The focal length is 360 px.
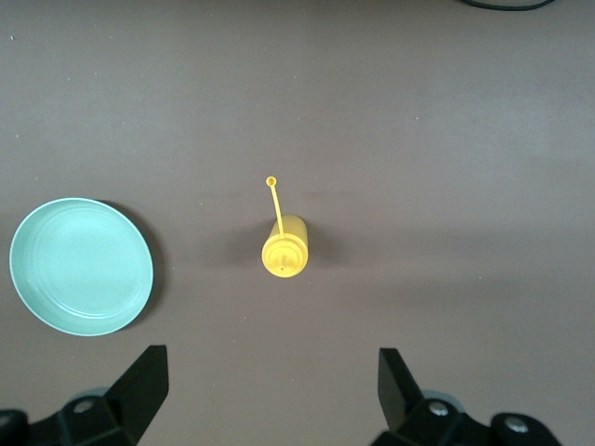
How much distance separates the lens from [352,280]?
20.33 inches

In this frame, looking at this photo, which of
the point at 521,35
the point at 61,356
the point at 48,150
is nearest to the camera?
the point at 521,35

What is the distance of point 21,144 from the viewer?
0.492m

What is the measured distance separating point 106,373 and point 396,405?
1.846ft

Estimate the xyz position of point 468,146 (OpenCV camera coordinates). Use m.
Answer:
(0.228, -0.106, 0.485)

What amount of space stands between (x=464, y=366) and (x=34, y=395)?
2.165 ft

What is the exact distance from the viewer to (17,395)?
0.553m

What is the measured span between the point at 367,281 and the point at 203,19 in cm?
41.7

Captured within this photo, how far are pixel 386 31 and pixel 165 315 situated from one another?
1.638 feet

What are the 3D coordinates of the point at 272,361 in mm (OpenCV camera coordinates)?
(-41, 207, 539)

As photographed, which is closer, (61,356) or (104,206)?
(104,206)

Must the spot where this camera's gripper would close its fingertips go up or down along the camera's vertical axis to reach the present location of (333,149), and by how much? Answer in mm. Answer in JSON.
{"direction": "up", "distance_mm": 162}

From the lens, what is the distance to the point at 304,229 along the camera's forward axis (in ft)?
1.506

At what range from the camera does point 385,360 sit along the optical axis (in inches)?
5.34

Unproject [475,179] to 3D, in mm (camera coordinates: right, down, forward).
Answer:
(241, -62, 492)

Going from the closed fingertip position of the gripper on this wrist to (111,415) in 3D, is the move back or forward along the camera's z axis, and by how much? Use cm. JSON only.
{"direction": "back", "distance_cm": 5.8}

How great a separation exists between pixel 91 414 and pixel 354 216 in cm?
42.7

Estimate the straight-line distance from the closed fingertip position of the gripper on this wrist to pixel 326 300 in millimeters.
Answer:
365

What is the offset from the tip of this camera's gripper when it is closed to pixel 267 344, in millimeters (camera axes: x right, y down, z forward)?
(-38, 119, 371)

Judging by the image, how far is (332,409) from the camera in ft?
1.808

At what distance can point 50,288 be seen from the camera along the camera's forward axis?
518mm

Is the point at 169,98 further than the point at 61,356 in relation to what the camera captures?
No

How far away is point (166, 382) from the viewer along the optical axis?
0.148 metres

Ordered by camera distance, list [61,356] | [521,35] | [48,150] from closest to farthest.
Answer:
[521,35]
[48,150]
[61,356]

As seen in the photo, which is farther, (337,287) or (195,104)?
(337,287)

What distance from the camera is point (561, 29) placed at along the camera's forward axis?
0.461 m

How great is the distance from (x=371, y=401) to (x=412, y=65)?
1.604 ft
